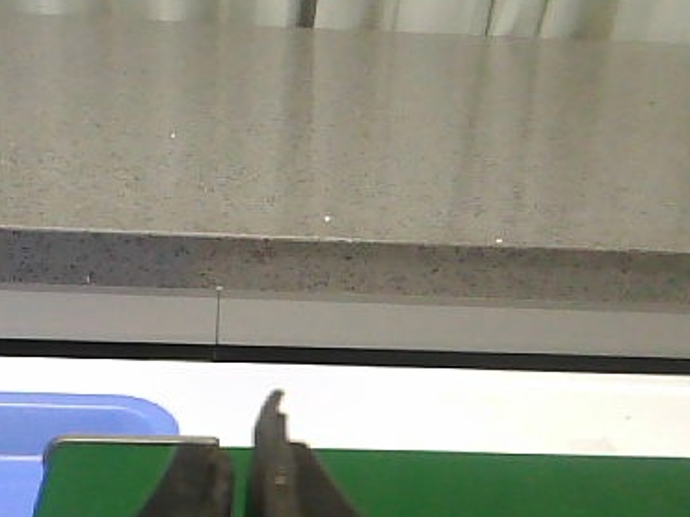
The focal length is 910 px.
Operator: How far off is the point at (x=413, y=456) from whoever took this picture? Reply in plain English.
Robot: It's about 16.9 inches away.
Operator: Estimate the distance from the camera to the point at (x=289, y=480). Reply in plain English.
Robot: Close to 3.9 inches.
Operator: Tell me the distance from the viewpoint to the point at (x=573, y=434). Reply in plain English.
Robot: 22.6 inches from the camera.
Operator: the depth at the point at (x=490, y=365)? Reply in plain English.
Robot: Looks like 25.0 inches.
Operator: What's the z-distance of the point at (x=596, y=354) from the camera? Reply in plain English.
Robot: Somewhere near 25.0 inches.
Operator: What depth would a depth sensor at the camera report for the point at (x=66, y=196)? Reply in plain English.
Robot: Its depth is about 23.9 inches.
